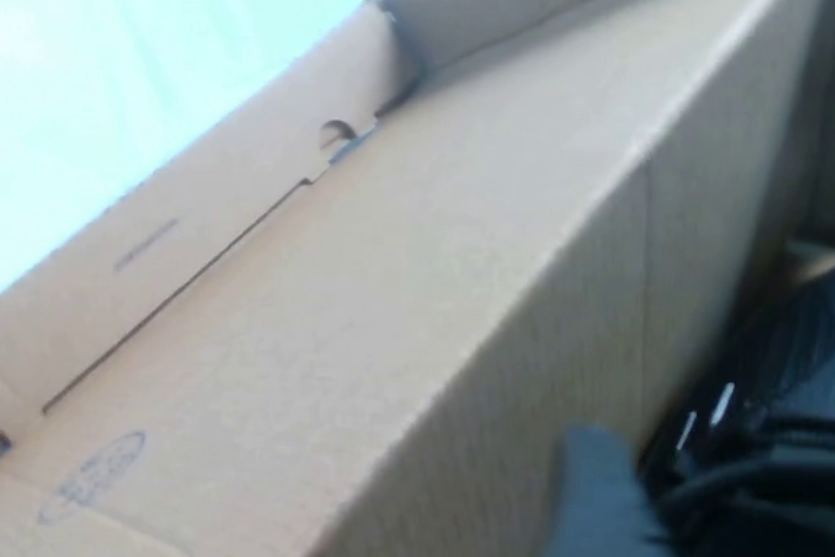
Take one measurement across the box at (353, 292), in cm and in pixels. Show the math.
Real span ≈ 24.0 cm
Edge pixels: (5, 292), (736, 292)
Span in pixels = 736 − 5 = 731 px
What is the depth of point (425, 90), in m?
0.39
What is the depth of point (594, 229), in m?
0.18
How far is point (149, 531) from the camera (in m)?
0.17
